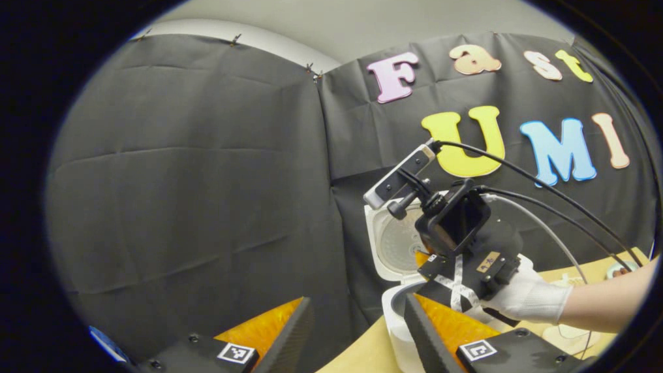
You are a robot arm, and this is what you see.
The distance between the lens and the white rice cooker near x=402, y=336 is 10.9 in.
As the crow flies, the point at x=235, y=206 to the white rice cooker near x=402, y=336 is 28.5 in.
The estimated depth of the point at x=235, y=206 from the camera is 29.3 in.
